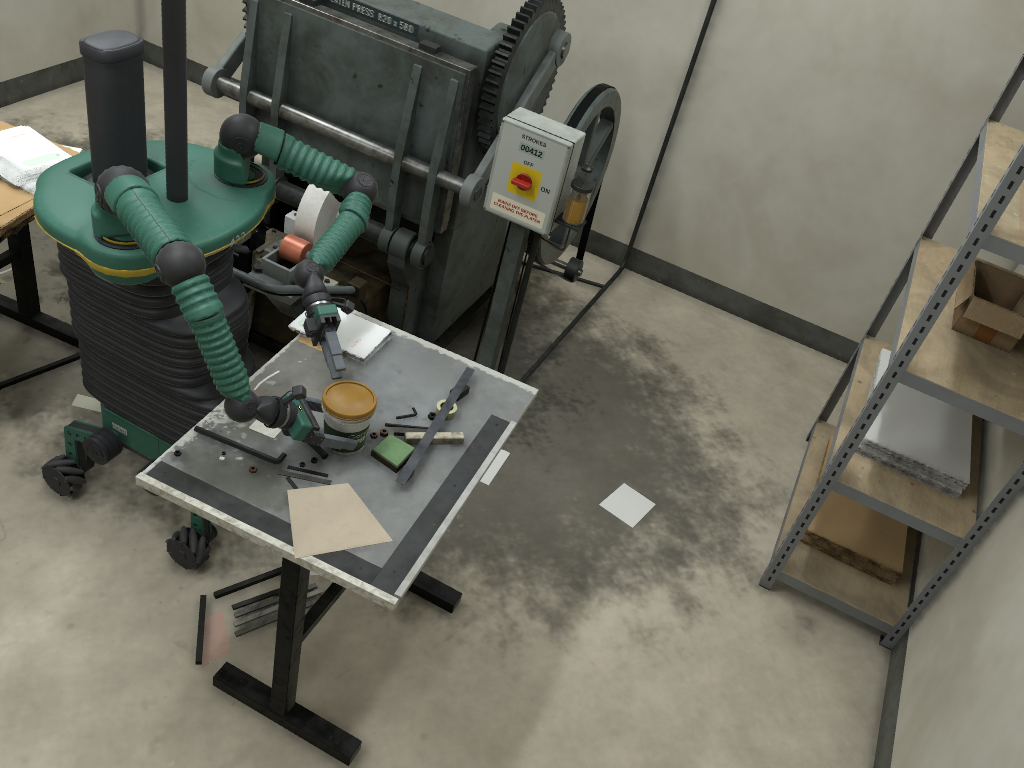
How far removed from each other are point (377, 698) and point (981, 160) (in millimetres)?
2224

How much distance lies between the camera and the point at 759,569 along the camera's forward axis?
3.100m

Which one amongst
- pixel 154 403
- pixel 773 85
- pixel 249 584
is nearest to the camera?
pixel 154 403

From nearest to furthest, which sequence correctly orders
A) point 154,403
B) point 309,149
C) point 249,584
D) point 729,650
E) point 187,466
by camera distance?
1. point 187,466
2. point 309,149
3. point 154,403
4. point 249,584
5. point 729,650

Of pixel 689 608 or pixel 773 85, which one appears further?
pixel 773 85

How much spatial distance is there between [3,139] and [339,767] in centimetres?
195.7

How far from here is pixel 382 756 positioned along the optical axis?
7.645 feet

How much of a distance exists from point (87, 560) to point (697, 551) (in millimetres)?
1886

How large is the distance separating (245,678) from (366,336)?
36.80 inches

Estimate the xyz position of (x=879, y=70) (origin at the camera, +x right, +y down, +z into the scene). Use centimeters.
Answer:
(140.2, -119.6, 352.1)

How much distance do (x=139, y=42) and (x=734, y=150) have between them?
257.3 cm

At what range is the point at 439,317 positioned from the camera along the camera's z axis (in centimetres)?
352.3

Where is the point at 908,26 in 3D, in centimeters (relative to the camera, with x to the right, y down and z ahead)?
(146.3, -131.9, 340.5)

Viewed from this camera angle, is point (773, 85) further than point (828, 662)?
Yes

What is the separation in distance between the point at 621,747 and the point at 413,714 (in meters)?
0.568

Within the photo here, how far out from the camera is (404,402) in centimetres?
230.9

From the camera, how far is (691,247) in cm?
422.9

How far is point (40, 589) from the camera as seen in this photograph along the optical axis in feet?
8.154

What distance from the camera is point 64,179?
85.44 inches

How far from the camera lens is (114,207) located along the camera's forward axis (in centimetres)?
190.4

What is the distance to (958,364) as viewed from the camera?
252.7 centimetres

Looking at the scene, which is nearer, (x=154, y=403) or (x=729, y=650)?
(x=154, y=403)

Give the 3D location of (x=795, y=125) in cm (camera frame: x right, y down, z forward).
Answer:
(115.4, -105.2, 375.6)
